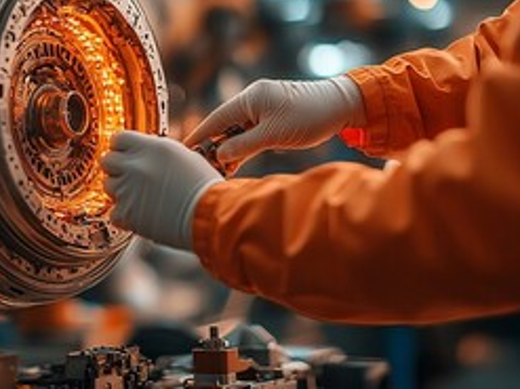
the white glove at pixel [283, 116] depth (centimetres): 185
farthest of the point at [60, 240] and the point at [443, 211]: point at [60, 240]
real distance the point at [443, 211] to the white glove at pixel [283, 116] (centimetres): 49
